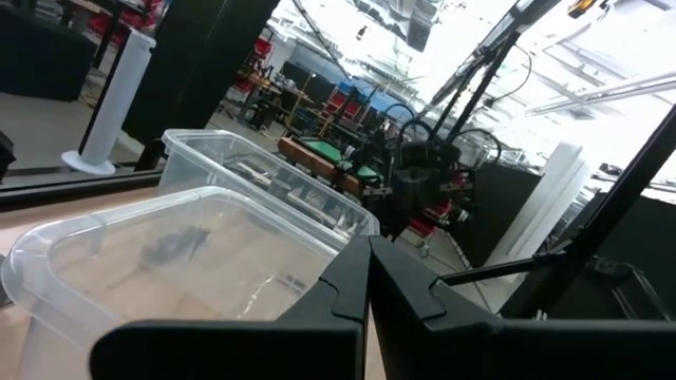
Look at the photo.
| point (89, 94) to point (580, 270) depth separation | 9 feet |
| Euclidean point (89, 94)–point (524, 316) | 14 feet |
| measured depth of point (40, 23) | 9 feet |
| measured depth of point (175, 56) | 9 feet |
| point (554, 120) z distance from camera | 14 feet |
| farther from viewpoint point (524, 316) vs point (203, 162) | Point (524, 316) |
